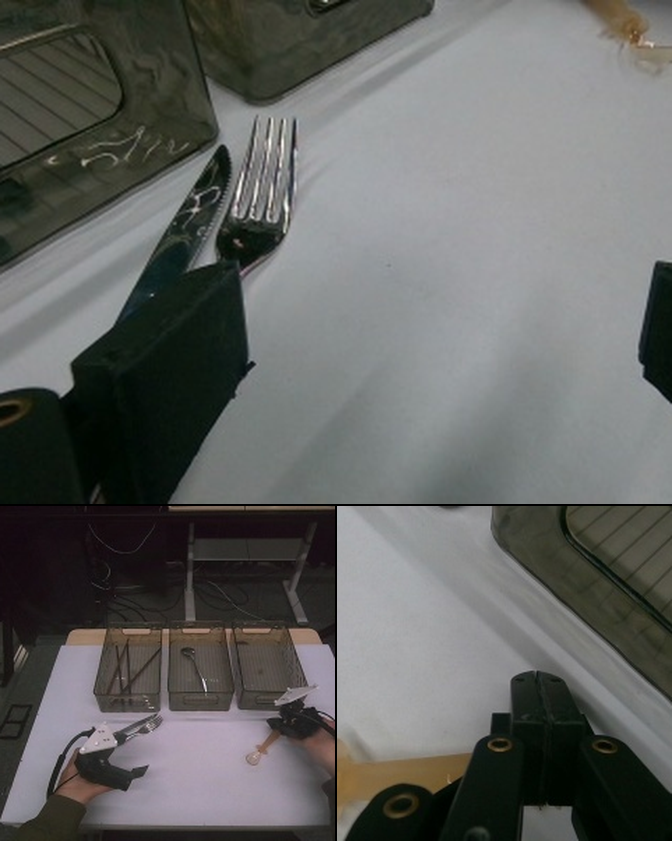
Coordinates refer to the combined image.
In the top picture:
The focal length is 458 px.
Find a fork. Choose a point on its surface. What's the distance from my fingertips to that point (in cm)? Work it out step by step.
Where the fingertips would meet: pixel (441, 282), depth ≈ 11.4 cm
Fork: pixel (263, 190), depth ≈ 18.2 cm
Forward = object depth − fingertip depth = 18.2 − 11.4 = 6.8 cm
Right of the fingertips ≈ -6.6 cm
Down from the fingertips ≈ -3.2 cm
Total distance = √(forward² + right² + down²) = √(6.8² + (-6.6)² + (-3.2)²) = 10.0 cm
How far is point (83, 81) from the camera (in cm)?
15.4
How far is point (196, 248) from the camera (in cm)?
15.9
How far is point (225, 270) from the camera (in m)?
0.089
